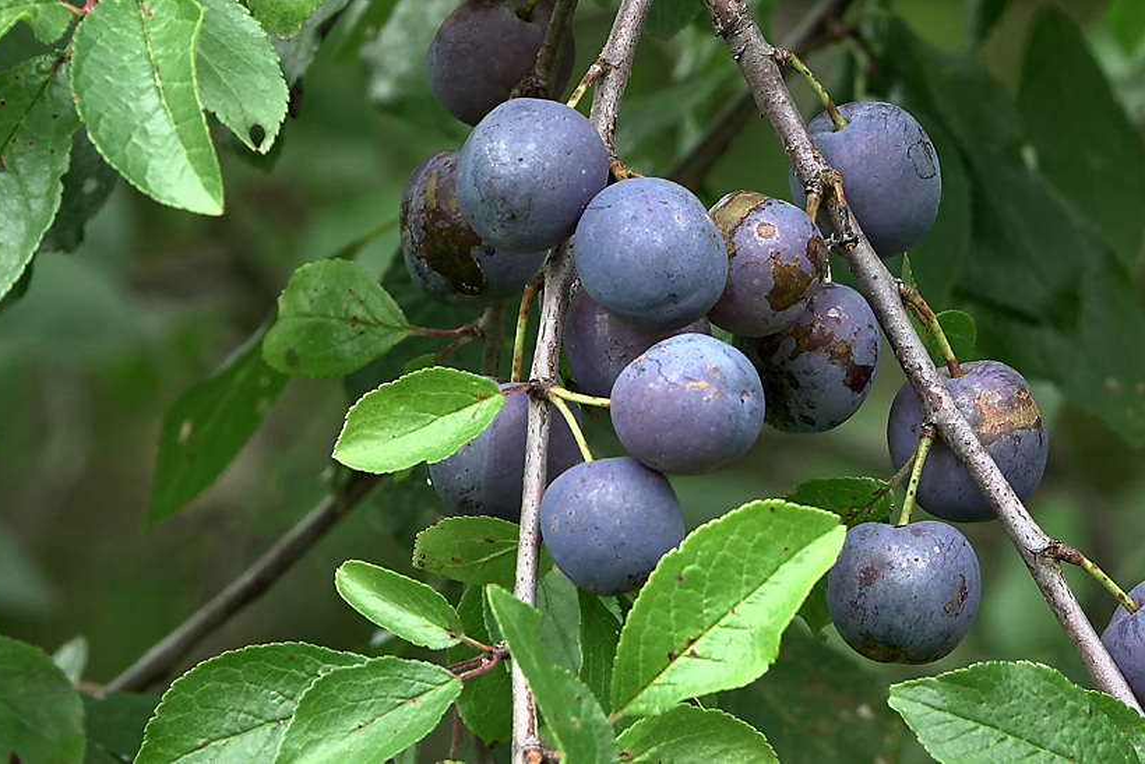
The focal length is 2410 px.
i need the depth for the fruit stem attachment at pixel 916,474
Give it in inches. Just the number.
11.9
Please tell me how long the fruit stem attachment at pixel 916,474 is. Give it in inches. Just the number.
0.5
